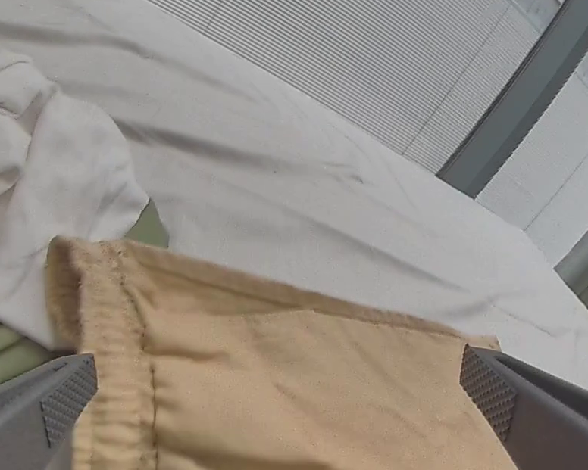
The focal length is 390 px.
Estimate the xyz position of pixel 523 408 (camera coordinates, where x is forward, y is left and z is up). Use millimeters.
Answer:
(74, -48, -38)

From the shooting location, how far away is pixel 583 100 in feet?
3.825

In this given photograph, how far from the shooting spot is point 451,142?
1318 millimetres

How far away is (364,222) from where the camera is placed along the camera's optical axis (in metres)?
0.515

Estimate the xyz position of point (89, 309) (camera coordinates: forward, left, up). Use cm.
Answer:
(14.8, 8.2, -3.3)

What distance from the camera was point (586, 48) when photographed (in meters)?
1.032

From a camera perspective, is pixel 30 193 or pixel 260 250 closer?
pixel 30 193

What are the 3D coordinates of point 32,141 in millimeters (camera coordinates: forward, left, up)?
(184, 144, 47)

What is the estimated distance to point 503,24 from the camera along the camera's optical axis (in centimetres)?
108.8

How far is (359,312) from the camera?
0.345 m

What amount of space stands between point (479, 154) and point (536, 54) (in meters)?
0.410

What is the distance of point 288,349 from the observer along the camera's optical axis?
0.880 ft

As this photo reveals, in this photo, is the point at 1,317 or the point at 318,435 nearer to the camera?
the point at 1,317

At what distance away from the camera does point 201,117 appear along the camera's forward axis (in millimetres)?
455

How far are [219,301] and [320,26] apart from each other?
0.992 metres

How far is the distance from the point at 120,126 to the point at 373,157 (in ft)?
2.155

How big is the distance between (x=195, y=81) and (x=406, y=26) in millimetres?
805

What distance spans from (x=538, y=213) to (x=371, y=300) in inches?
54.33

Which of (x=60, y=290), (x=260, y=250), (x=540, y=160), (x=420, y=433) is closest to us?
(x=60, y=290)

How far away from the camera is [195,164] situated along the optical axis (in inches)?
14.45

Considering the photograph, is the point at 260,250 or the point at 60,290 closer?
the point at 60,290

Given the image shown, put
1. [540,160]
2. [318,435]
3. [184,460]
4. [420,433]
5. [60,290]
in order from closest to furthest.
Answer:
[184,460] → [60,290] → [318,435] → [420,433] → [540,160]

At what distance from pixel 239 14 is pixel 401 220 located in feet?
2.419
